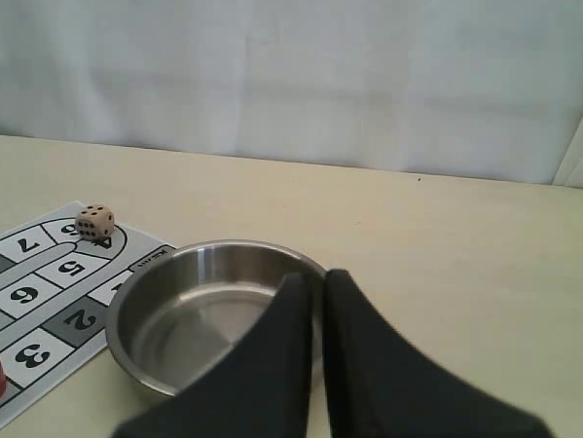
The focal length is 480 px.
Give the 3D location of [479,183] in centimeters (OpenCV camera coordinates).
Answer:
(27.6, -5.2, 70.2)

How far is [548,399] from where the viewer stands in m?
0.369

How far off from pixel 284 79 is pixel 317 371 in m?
0.432

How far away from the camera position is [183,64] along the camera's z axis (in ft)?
2.192

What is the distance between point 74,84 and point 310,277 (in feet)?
1.638

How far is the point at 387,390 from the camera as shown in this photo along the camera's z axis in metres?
0.065

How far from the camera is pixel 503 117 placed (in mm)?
667

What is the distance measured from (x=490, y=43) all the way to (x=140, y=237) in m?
0.499

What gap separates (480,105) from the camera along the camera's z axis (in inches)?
26.05

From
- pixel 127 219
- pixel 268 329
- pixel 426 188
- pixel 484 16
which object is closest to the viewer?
pixel 268 329

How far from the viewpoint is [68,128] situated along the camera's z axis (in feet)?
2.421

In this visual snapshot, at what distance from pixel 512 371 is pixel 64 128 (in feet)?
2.229

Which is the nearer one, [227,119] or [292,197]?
[292,197]

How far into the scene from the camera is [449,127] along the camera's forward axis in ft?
2.239

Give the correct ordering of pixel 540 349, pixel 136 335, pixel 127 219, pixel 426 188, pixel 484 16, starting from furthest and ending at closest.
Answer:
pixel 426 188, pixel 484 16, pixel 127 219, pixel 540 349, pixel 136 335

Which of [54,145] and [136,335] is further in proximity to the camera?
[54,145]

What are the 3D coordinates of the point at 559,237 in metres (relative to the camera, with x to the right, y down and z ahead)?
(0.323, 0.023, 0.581)

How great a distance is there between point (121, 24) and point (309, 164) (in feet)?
1.061

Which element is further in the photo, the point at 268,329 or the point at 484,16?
the point at 484,16

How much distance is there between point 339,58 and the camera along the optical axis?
64.4 cm

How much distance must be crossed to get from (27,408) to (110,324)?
0.075 metres

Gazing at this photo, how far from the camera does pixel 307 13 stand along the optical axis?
2.022 ft

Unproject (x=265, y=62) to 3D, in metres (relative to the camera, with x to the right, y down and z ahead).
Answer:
(-0.036, -0.216, 0.656)
